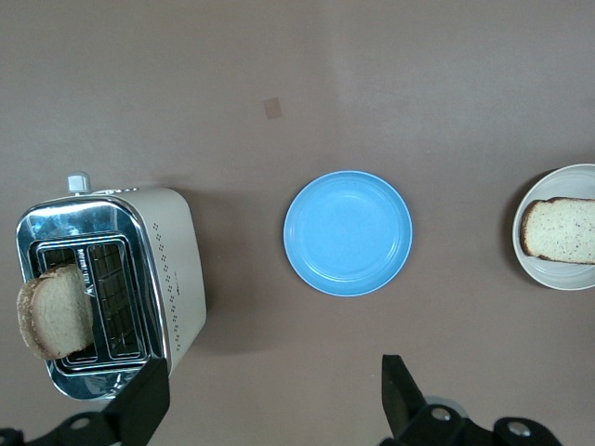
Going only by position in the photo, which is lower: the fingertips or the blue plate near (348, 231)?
the fingertips
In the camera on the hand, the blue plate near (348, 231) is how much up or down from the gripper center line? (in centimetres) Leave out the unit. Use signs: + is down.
-1.8
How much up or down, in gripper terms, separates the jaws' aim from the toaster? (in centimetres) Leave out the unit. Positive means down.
-2.8
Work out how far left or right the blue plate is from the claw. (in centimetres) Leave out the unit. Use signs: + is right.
8.5
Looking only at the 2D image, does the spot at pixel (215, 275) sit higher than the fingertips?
yes
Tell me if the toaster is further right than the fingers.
no
